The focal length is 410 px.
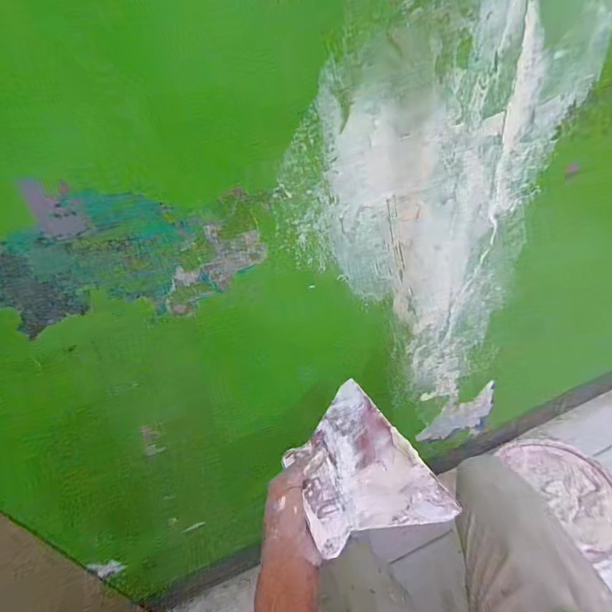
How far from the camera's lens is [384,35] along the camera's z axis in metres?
0.393

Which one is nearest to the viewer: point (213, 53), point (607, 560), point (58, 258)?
point (213, 53)

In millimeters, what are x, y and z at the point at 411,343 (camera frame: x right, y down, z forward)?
(173, 61, 661)

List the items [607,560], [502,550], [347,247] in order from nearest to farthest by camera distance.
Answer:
1. [347,247]
2. [502,550]
3. [607,560]

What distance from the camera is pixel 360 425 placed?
47.9 cm

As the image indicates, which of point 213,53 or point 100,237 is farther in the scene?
point 100,237

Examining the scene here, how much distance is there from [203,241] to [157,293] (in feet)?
0.254

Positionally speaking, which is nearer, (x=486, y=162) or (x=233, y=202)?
(x=233, y=202)

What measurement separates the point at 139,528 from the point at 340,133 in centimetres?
76.7

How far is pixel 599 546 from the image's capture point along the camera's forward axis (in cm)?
79.3

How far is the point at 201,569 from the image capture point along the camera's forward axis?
84.4 centimetres

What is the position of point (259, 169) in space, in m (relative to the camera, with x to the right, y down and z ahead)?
(-0.045, -0.135, 0.423)

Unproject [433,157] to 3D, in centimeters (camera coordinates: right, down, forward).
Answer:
(14.9, -17.1, 48.5)

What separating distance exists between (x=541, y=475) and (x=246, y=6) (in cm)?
104.8

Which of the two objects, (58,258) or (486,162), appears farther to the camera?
(486,162)

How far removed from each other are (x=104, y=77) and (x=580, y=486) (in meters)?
1.119

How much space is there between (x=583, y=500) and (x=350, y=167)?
906mm

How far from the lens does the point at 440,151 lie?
0.485m

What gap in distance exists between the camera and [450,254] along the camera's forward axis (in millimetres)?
583

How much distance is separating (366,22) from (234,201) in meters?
0.201

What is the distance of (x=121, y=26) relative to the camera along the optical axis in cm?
33.0

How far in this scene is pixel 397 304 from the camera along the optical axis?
597 mm

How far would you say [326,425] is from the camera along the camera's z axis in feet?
1.648
